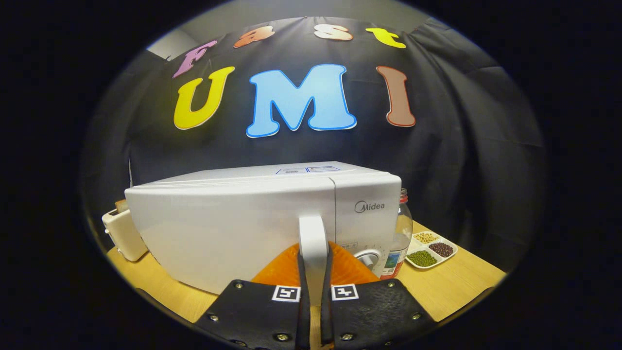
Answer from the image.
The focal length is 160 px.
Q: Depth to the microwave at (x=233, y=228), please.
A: 123 mm
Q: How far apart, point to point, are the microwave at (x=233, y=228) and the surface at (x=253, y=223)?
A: 21 mm
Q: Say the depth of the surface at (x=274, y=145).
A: 456 mm
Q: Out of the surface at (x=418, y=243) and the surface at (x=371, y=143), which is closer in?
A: the surface at (x=418, y=243)
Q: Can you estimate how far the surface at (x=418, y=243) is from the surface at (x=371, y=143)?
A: 365 mm
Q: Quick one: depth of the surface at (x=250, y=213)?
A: 123 mm
